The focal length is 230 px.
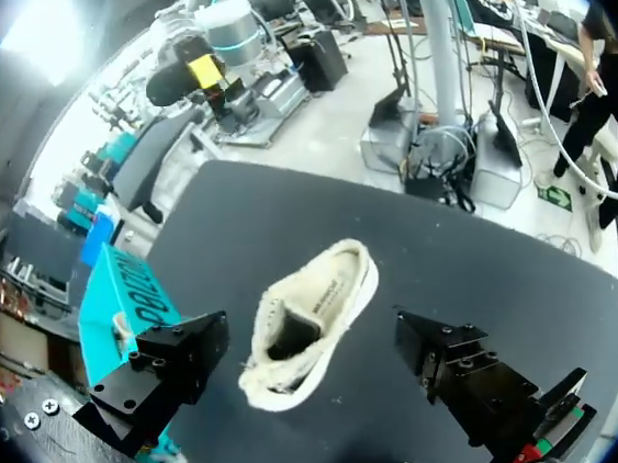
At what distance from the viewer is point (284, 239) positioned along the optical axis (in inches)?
15.75

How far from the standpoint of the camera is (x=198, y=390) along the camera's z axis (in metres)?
0.067

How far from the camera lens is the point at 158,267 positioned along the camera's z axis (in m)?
0.533

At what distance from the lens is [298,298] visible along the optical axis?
0.276 metres

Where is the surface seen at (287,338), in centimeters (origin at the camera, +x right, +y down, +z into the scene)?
(-2.6, 12.8, 25.6)

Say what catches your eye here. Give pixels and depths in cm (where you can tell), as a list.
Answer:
- shoebox (119,301)
- shoe (310,322): 23.3 cm

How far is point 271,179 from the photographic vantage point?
1.604 ft

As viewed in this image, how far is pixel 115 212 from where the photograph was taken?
103.6 centimetres

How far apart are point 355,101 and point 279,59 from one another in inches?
39.83

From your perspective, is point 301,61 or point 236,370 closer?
point 236,370

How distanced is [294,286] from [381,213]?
17.9cm

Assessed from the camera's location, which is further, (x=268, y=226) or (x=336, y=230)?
(x=268, y=226)

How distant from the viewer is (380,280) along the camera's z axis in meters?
0.304

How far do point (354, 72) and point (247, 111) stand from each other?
1.154 metres

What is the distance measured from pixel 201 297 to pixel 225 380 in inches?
6.84

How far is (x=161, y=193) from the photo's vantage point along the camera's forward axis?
2181 mm

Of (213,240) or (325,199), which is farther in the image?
(213,240)

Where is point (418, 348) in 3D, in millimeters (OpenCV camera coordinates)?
(43, 46, 75)
